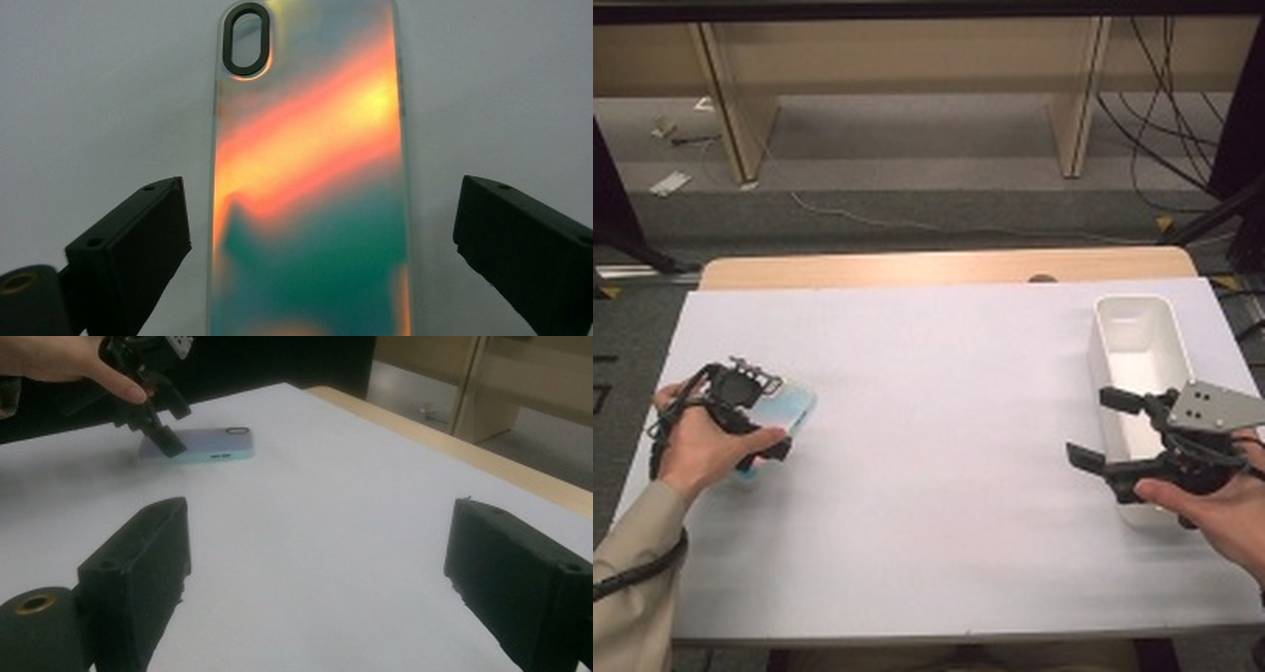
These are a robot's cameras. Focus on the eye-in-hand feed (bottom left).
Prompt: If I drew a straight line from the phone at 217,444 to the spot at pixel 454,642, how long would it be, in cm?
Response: Around 34.6 cm, point to point.

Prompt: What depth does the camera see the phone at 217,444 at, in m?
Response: That's 0.464 m.

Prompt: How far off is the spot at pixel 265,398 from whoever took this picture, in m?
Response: It's roughly 0.608 m from the lens.

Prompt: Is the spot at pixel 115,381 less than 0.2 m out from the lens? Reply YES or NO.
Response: NO

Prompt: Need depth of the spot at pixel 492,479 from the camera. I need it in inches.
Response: About 16.4 in from the camera.

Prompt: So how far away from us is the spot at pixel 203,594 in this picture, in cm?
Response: Roughly 27.7 cm.

